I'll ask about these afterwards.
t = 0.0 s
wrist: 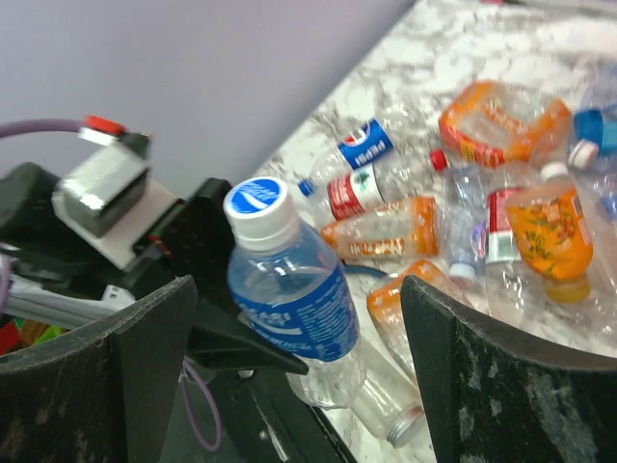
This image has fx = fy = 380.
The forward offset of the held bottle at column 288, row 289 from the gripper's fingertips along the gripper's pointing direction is 1.7 centimeters.
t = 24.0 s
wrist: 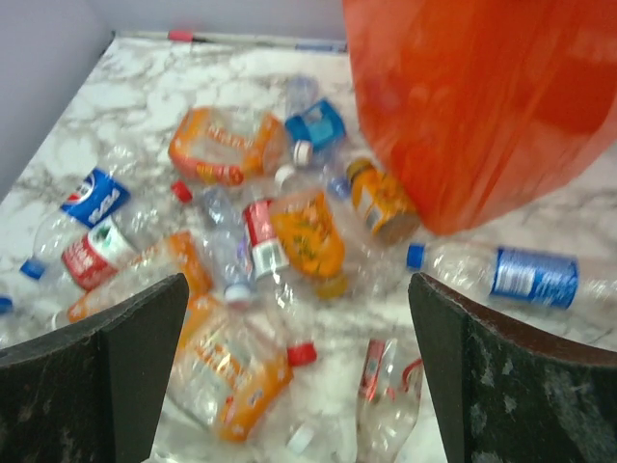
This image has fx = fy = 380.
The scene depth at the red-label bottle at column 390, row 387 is 36.8 centimeters.
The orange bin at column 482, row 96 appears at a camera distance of 25.3 centimeters.
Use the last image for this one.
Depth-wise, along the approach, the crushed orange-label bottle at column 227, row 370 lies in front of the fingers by 6.1 centimeters.
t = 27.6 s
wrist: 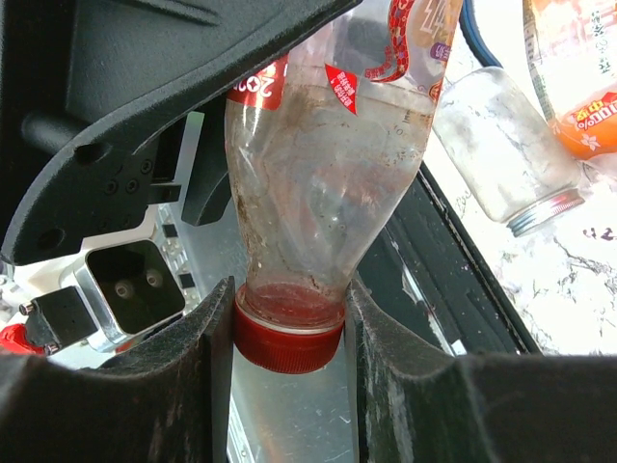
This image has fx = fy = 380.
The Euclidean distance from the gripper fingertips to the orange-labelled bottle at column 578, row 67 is 24.3 centimeters.
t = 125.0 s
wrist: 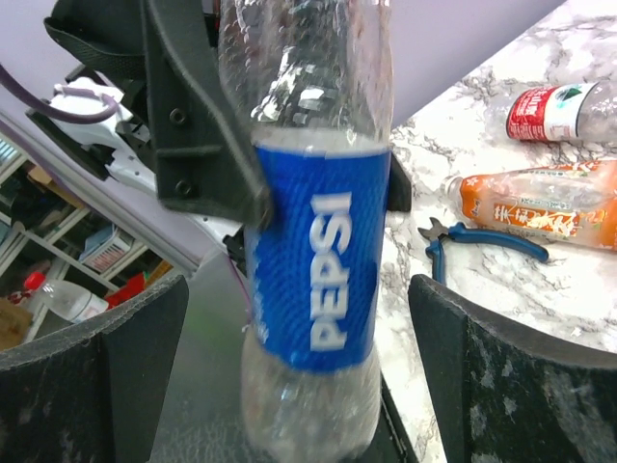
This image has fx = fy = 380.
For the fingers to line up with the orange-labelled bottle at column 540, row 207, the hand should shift 24.0 centimeters right.
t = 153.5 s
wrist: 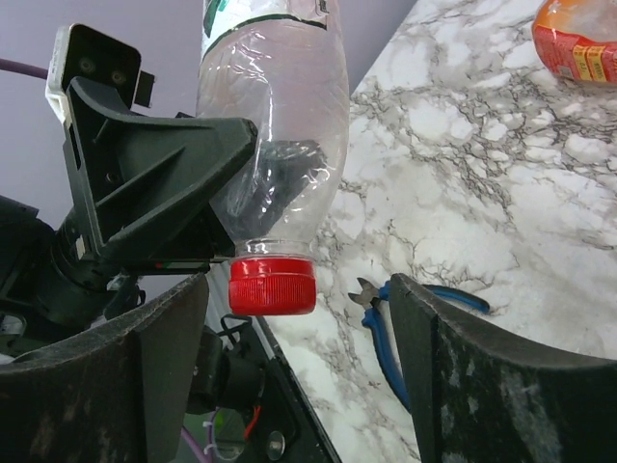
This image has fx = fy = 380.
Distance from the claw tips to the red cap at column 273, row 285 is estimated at 1.8 centimeters.
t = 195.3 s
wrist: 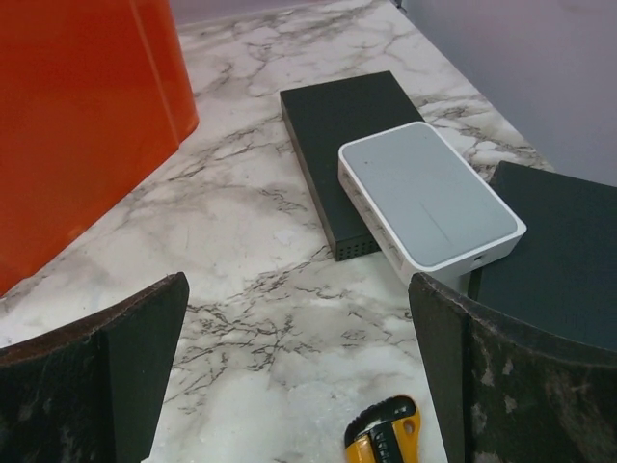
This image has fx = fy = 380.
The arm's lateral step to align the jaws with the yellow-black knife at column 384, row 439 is 3.9 centimeters right.
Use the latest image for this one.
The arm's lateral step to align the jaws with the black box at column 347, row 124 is 3.4 centimeters right.
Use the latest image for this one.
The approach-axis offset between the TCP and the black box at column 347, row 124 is 16.9 centimeters.
